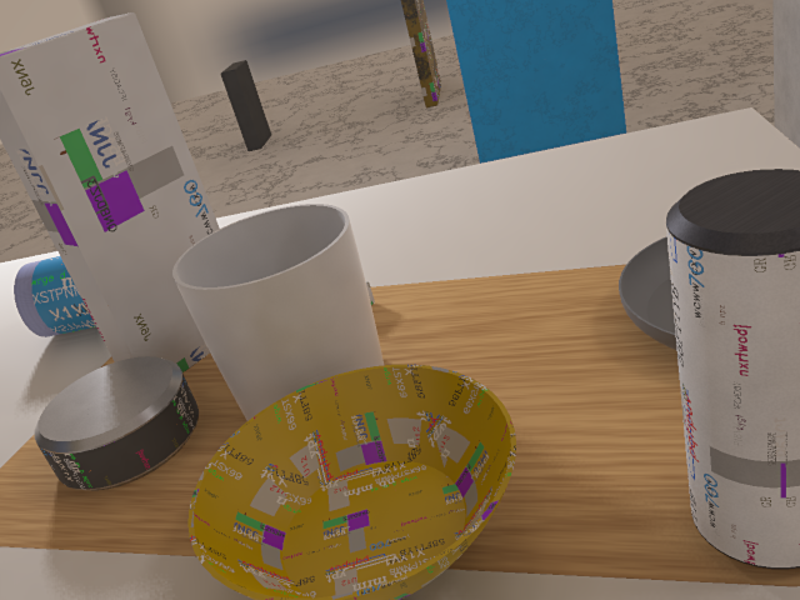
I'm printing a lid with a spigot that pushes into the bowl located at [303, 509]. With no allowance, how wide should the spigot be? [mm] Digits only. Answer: 135
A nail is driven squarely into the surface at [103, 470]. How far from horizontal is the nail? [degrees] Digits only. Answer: 0
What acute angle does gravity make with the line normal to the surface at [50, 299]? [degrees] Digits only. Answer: 71
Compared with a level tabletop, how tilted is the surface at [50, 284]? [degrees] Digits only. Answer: 49
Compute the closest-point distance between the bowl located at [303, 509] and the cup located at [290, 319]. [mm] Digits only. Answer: 13
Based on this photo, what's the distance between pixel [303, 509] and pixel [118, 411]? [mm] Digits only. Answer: 127
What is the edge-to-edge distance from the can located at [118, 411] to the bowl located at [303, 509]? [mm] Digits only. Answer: 72
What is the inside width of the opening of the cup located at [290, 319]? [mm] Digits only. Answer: 93
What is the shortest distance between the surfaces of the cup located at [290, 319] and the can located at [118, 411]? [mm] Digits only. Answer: 24
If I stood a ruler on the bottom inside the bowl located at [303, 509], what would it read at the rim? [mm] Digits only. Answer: 37
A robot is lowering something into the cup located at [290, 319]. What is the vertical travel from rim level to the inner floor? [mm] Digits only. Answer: 94
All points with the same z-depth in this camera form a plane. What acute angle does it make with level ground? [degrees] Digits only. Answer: 62
